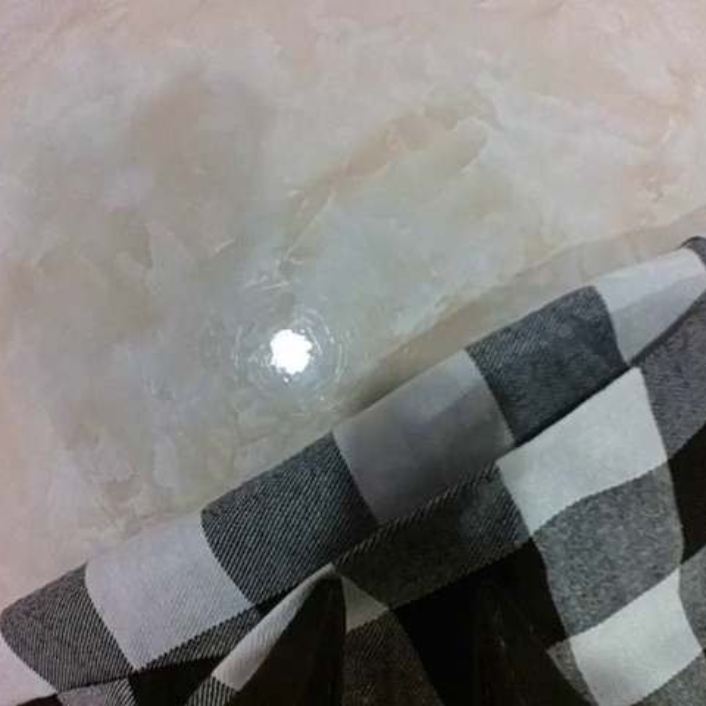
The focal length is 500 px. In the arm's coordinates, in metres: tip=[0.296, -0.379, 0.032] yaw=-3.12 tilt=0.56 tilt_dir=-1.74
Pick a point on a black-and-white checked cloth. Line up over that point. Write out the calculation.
Black-and-white checked cloth: at (650, 456)
Spot straight below the gripper: (405, 593)
Gap right in the picture ≈ 0.058 m
Gap up in the picture ≈ 0.029 m
Picture right, in the arm's axes = (cos(yaw), sin(yaw)) = (cos(-3.12), sin(-3.12)) = (-1.000, -0.022)
Picture up, in the arm's axes = (-sin(yaw), cos(yaw)) = (0.022, -1.000)
Move = gap right * picture right + gap up * picture up = 0.058 * (-1.000, -0.022) + 0.029 * (0.022, -1.000) = (-0.057, -0.030) m
New position = tip + move = (0.296, -0.379) + (-0.057, -0.030) = (0.239, -0.409) m
Length of the move = sqrt((-0.057)^2 + (-0.030)^2) = 0.064 m
Lined up to begin with (within 0.02 m)? 0.064 >= 0.02, so no
